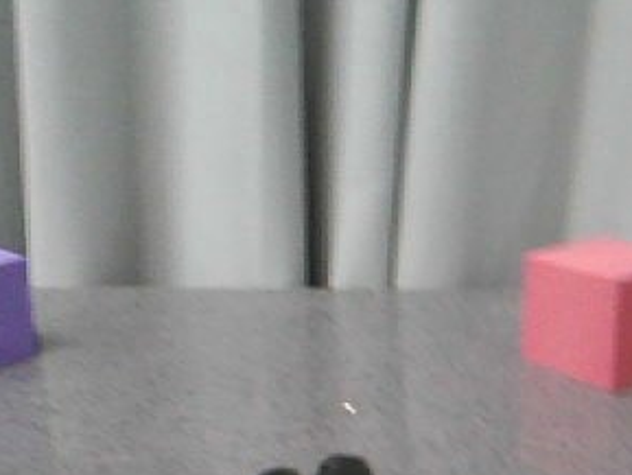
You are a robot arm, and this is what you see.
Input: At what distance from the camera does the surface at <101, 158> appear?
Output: The depth is 74.5 cm.
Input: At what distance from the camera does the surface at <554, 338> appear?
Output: The depth is 55.7 cm.
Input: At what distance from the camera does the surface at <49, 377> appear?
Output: The depth is 57.8 cm.
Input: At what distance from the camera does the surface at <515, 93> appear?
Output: The depth is 70.7 cm.
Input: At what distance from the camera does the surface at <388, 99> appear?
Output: The depth is 69.5 cm.
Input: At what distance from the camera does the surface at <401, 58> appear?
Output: The depth is 69.4 cm.
